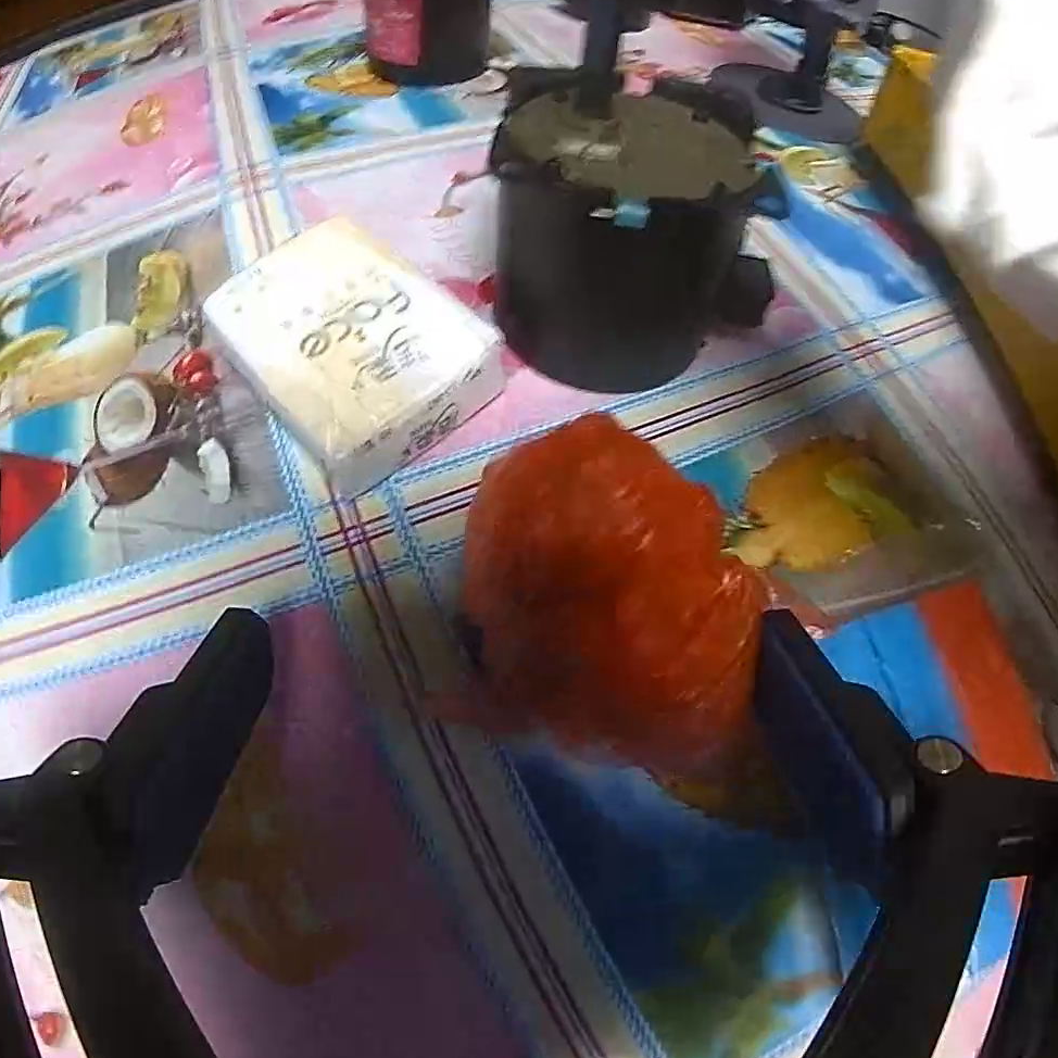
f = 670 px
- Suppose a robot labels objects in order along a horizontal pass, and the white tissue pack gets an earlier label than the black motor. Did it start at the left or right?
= left
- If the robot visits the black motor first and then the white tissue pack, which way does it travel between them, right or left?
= left
